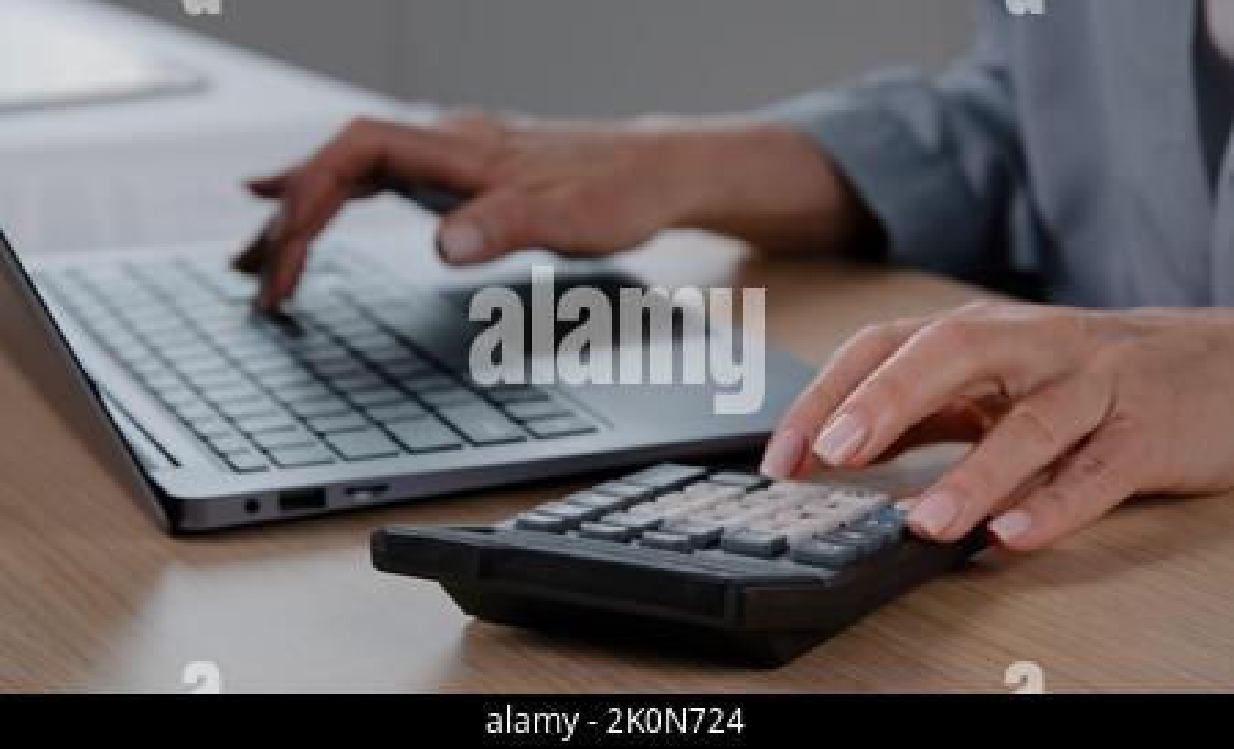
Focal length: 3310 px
### Is the laptop keyboard at pixel (294, 371) less than 75 cm from the camera?
a) Yes
b) No
b

### i need the depth for the blue-gray sleeve cuff at pixel (898, 168)
a) 984 cm
b) 530 cm
c) 154 cm
d) 286 cm
c

### Between the blue-gray sleeve cuff at pixel (898, 168) and pixel (23, 423), what's the distance?
a) 34 cm
b) 23 cm
c) 69 cm
d) 48 cm
d

### Hey, which is nearer the camera, pixel (588, 28) or pixel (23, 423)?
a) pixel (23, 423)
b) pixel (588, 28)
a

### Pick the nearer of pixel (851, 182) and pixel (673, 333).
a) pixel (851, 182)
b) pixel (673, 333)
b

### Please compute the straight-line distance between the laptop keyboard at pixel (294, 371) and pixel (673, 333).
a) 7 cm
b) 33 cm
c) 15 cm
d) 3 cm
c

### I want to know how far pixel (588, 28) is from pixel (851, 182).
a) 4 cm
b) 9 cm
c) 14 cm
d) 6 cm
c

